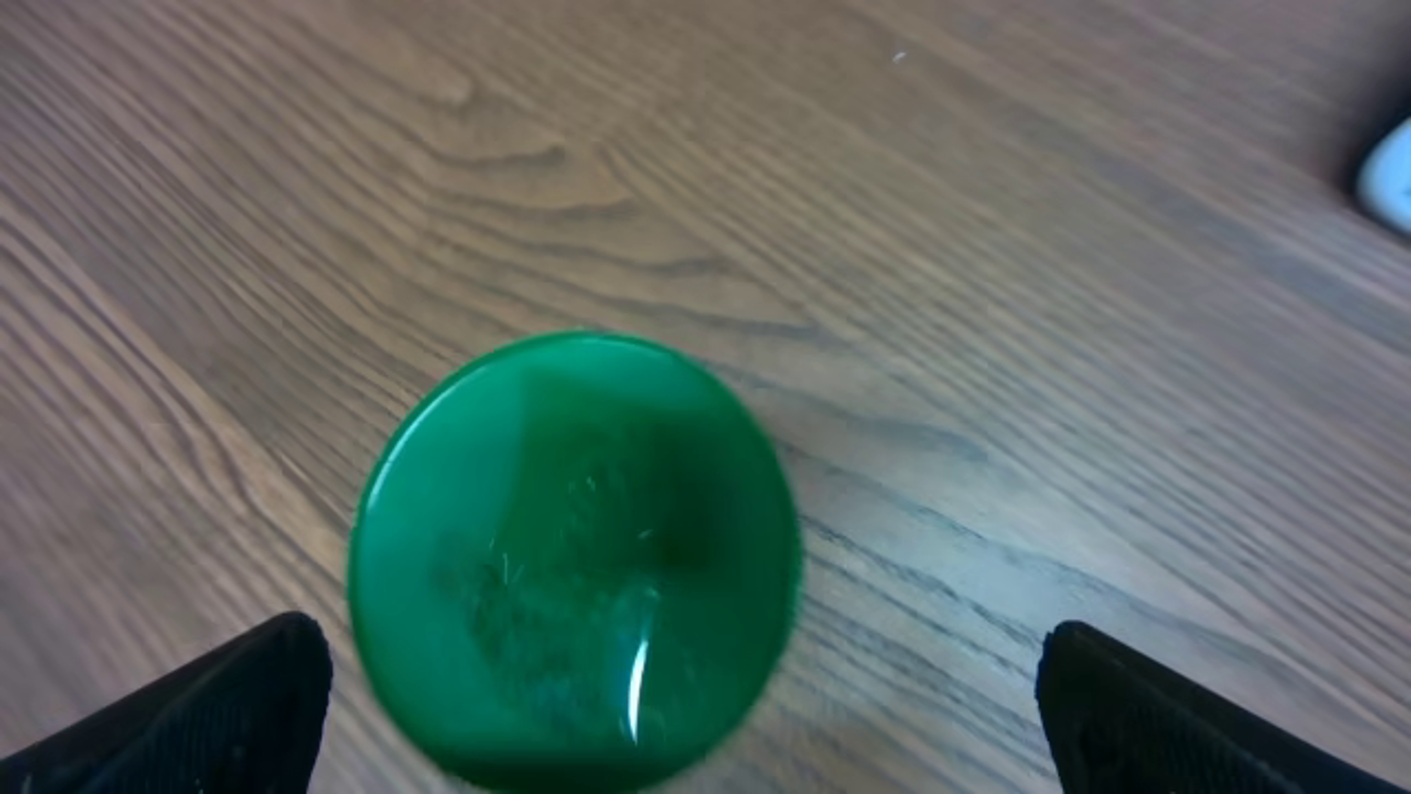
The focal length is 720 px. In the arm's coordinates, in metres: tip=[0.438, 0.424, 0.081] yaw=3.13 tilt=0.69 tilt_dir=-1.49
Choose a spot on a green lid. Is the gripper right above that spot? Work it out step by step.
Green lid: pixel (576, 548)
Going straight down, the gripper lands at: (697, 657)
Gap right in the picture ≈ -0.016 m
Gap up in the picture ≈ 0.014 m
Picture right, in the arm's axes = (cos(yaw), sin(yaw)) = (cos(3.13), sin(3.13)) = (-1.000, 0.012)
Picture up, in the arm's axes = (-sin(yaw), cos(yaw)) = (-0.012, -1.000)
Move = gap right * picture right + gap up * picture up = -0.016 * (-1.000, 0.012) + 0.014 * (-0.012, -1.000) = (0.016, -0.014) m
Target = tip + move = (0.438, 0.424) + (0.016, -0.014) = (0.454, 0.410) m
Length of the move = sqrt(0.016^2 + (-0.014)^2) = 0.021 m
Lined up (within 0.02 m)? 0.021 >= 0.02, so no
